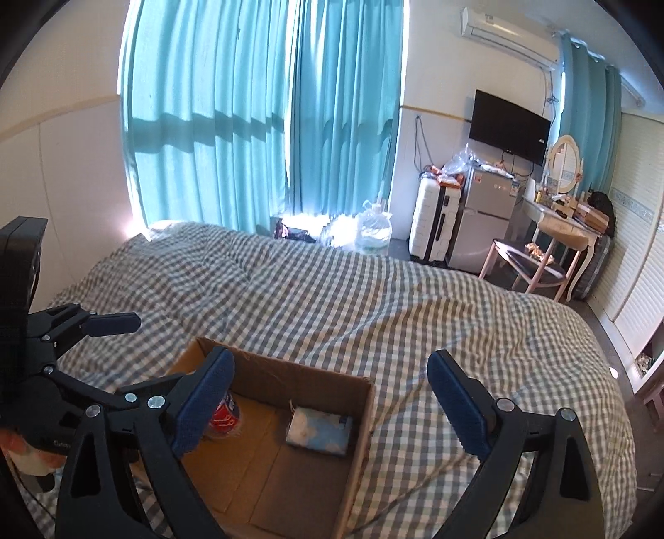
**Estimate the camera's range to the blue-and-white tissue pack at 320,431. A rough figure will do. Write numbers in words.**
Twenty-seven centimetres.

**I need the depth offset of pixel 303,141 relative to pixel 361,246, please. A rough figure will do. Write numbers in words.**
Thirty-seven centimetres.

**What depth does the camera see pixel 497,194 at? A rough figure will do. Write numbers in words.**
One hundred forty-eight centimetres.

